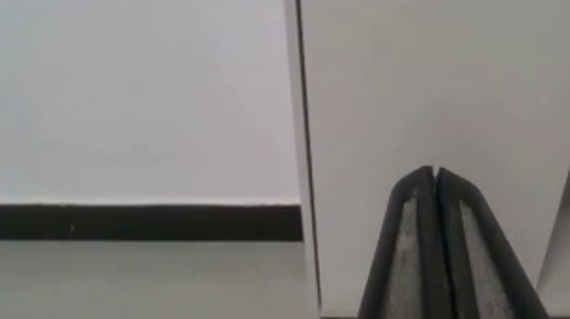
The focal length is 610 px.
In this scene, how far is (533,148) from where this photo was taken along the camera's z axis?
1.606ft

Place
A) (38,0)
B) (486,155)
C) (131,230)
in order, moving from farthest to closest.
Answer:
(131,230) → (38,0) → (486,155)

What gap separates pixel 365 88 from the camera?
1.531ft

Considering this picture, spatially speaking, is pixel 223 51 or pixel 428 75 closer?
pixel 428 75

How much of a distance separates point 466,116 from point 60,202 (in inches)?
24.57

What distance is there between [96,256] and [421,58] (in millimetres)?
629

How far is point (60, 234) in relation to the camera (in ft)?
3.038

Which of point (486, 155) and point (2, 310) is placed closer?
point (486, 155)

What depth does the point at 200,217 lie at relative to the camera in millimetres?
885

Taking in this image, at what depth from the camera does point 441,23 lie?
0.432m

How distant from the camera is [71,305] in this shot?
2.798 ft

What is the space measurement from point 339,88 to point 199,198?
451 mm

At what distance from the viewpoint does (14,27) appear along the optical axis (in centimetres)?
75.8

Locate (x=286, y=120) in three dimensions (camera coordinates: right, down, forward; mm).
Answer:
(5, -48, 786)

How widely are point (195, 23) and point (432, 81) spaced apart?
35.1 centimetres

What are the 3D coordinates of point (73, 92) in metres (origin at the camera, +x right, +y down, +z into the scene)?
(-0.249, -0.078, 0.801)

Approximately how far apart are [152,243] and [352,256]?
431 millimetres

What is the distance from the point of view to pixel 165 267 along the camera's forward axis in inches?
34.79

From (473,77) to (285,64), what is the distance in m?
0.323

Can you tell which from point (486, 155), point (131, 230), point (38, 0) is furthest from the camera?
point (131, 230)

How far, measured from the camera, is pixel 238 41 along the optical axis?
0.733 metres

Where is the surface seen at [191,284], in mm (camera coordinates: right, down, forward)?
(-124, 172, 858)
